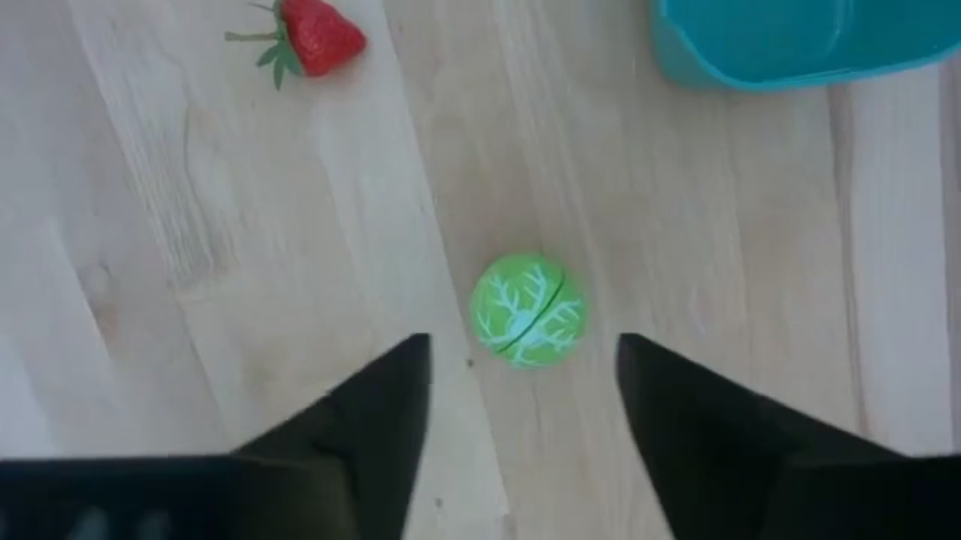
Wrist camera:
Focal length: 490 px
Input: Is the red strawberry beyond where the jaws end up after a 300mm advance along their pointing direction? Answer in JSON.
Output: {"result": false}
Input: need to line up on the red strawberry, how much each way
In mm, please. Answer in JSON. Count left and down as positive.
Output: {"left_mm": 78, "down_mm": -79}
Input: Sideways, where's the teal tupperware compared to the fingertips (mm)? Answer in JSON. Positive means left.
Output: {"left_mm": -111}
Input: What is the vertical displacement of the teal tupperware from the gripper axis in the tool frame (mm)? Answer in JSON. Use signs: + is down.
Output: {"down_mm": -78}
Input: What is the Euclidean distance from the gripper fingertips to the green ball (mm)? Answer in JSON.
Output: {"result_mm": 92}
